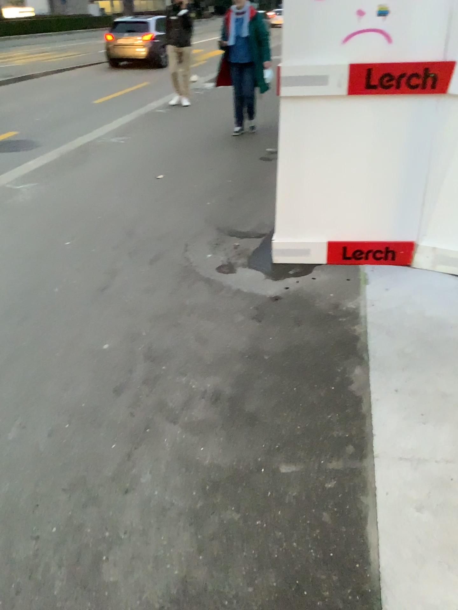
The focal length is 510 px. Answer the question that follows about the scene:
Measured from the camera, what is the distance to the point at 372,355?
2271 mm

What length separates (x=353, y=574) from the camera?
1387 millimetres

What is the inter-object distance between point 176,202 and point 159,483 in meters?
2.94

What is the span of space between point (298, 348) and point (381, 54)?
4.95 ft

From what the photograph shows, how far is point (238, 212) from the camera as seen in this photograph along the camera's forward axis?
3.99 m

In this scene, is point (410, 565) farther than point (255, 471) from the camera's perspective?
No

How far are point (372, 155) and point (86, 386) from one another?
191cm

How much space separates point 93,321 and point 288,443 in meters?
1.32

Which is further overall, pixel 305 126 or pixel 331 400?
pixel 305 126

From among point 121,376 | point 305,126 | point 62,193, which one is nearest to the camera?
point 121,376

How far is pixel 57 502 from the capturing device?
165 cm

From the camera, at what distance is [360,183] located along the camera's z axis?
9.35 feet

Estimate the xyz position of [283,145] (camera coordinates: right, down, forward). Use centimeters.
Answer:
(31, -85, 281)

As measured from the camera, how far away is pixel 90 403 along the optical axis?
2092 mm

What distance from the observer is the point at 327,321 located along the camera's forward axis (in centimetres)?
253

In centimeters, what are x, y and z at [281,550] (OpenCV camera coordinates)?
(16, 73, 147)

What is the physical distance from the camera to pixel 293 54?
8.47ft

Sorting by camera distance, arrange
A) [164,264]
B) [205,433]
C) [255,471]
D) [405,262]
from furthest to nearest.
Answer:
1. [164,264]
2. [405,262]
3. [205,433]
4. [255,471]

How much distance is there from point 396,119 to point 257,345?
140 cm

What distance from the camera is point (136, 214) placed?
160 inches

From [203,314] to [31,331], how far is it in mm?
892

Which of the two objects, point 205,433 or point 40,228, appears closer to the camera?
point 205,433

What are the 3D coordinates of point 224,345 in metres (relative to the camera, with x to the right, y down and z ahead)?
(-0.02, 0.22, 2.40)
